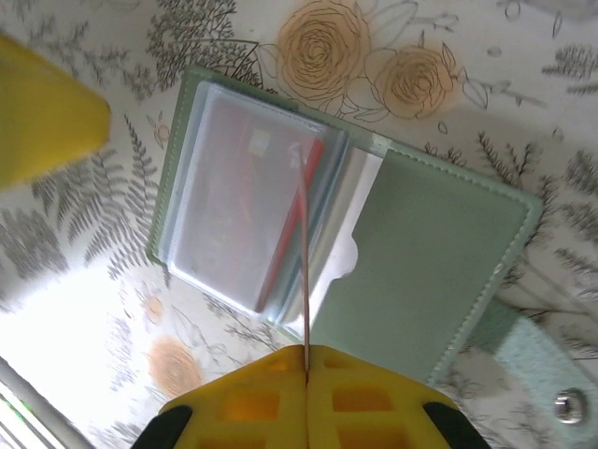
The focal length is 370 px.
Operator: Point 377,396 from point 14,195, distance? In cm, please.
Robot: Approximately 28.2 cm.
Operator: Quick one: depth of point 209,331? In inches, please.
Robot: Its depth is about 8.0 in.
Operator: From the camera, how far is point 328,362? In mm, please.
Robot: 80 mm from the camera.
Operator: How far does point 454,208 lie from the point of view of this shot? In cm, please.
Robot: It's roughly 14.1 cm from the lens.
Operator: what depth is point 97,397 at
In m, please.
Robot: Roughly 0.257 m.
